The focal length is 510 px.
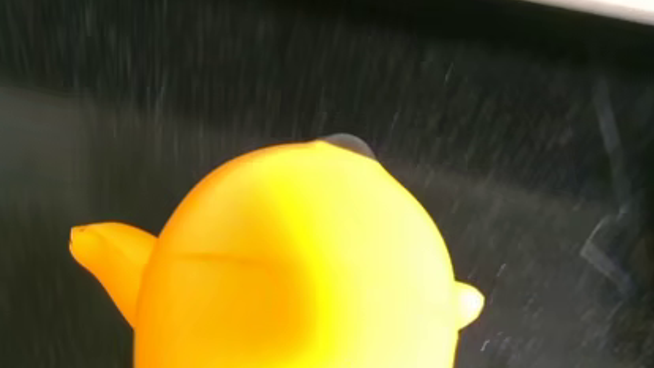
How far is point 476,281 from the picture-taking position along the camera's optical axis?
239 mm

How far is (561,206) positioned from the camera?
263 mm

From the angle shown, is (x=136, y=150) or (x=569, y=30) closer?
(x=136, y=150)

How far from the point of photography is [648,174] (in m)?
0.28

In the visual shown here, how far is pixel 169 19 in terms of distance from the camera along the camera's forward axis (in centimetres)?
27.4

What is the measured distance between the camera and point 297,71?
273mm

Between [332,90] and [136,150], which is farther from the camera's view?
[332,90]

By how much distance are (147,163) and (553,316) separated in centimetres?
19.5

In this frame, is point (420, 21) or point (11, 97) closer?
point (11, 97)

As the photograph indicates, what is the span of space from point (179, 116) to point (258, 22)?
0.07 metres

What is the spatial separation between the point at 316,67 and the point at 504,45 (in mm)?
108

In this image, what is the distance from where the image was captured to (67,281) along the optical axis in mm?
206

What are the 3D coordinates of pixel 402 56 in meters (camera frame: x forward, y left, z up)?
(0.287, -0.040, 0.070)

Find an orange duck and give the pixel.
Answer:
(289, 302)

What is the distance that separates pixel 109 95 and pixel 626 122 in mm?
270

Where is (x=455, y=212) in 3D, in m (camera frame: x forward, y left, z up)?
(0.252, -0.059, -0.013)

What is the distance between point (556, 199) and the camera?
0.867ft

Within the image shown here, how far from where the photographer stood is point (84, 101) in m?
0.24
